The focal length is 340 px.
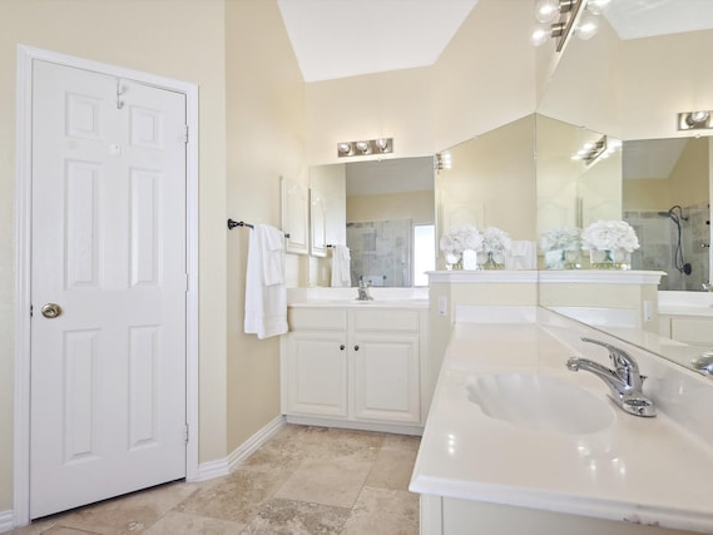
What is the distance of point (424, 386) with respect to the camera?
86.7 inches

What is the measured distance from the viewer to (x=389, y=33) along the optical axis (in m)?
2.57

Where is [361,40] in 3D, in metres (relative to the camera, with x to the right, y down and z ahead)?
(0.04, -1.74, 2.64)

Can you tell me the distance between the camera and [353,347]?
7.65 feet

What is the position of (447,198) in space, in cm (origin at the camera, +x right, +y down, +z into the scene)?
(67, -51, 250)

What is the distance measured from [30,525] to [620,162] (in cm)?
261

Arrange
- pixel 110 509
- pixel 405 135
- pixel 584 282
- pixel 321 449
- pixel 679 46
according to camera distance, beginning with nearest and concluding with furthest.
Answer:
1. pixel 679 46
2. pixel 584 282
3. pixel 110 509
4. pixel 321 449
5. pixel 405 135

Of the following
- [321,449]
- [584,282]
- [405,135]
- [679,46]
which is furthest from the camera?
[405,135]

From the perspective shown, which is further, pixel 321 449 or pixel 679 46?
pixel 321 449

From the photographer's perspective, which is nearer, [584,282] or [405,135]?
[584,282]

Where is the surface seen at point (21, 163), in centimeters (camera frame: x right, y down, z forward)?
(-145, -45, 154)

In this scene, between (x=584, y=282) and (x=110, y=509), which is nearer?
(x=584, y=282)

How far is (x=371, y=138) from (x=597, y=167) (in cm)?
195

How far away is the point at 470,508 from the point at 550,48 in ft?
7.32

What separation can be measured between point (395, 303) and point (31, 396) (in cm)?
186

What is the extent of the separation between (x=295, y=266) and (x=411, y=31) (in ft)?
6.49

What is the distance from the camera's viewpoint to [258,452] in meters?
2.09

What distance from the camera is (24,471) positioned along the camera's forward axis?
1530 mm

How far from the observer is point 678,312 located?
27.5 inches

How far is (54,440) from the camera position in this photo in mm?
1583

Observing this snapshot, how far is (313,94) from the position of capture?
2.93 m

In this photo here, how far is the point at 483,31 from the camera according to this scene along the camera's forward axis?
236cm

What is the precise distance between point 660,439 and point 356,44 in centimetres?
296
